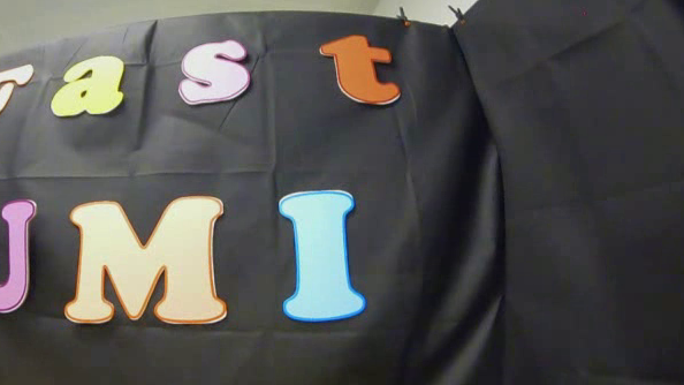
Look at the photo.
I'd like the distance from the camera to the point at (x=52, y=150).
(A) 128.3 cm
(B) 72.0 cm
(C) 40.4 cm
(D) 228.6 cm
(B)
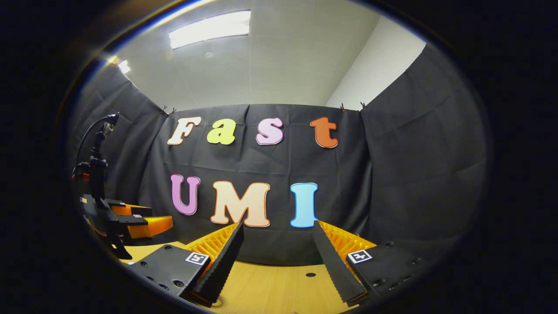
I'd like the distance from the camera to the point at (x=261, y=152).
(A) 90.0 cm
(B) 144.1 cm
(A)
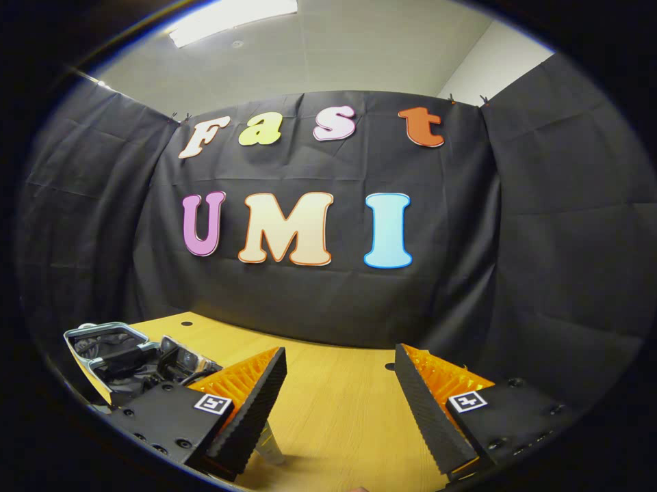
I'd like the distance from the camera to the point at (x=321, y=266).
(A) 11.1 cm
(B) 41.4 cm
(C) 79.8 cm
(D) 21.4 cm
(C)
